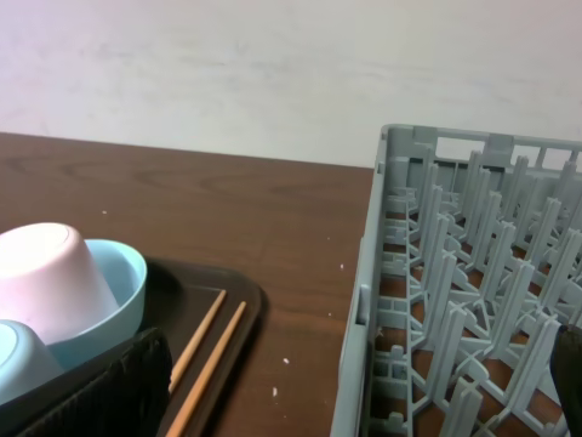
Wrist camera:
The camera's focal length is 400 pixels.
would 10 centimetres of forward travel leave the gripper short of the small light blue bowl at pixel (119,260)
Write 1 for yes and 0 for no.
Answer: 1
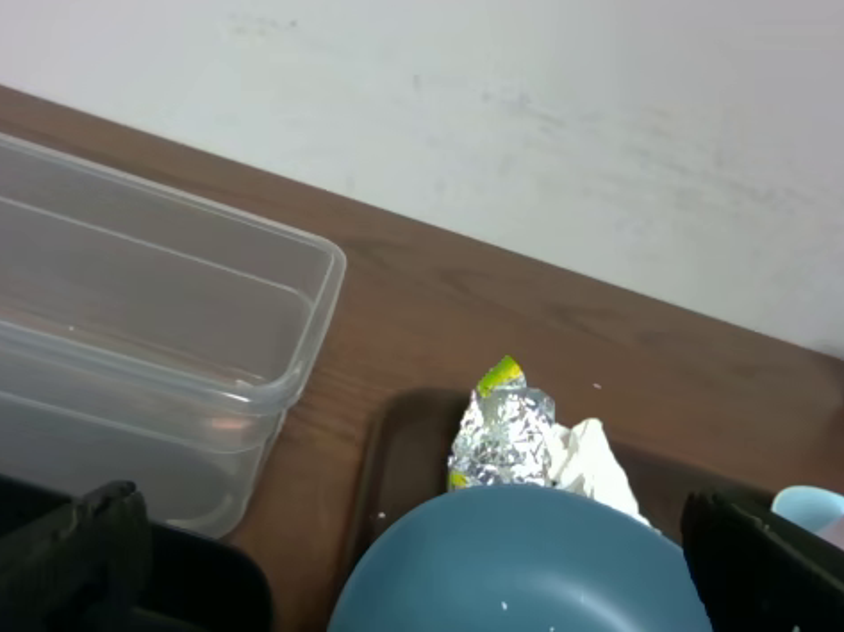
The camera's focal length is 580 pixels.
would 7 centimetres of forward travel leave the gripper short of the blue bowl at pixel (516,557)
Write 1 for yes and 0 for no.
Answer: 1
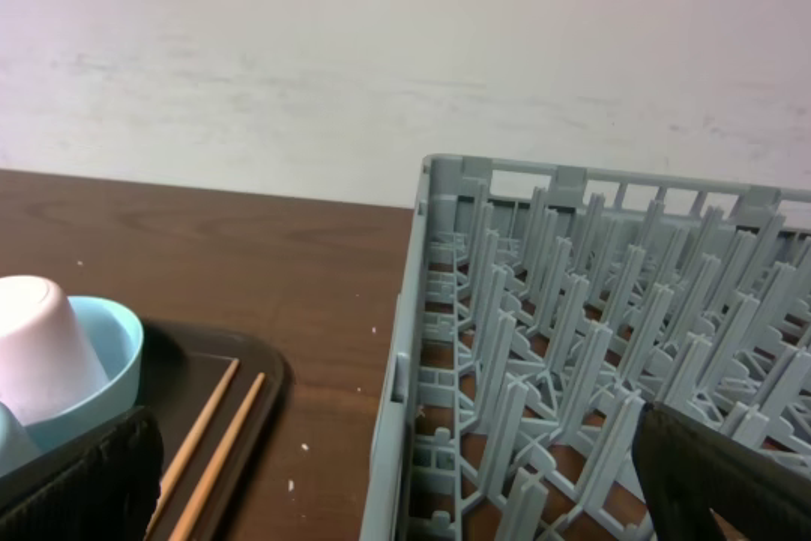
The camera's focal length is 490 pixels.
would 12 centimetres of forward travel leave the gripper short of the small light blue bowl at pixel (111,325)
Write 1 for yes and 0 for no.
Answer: 1
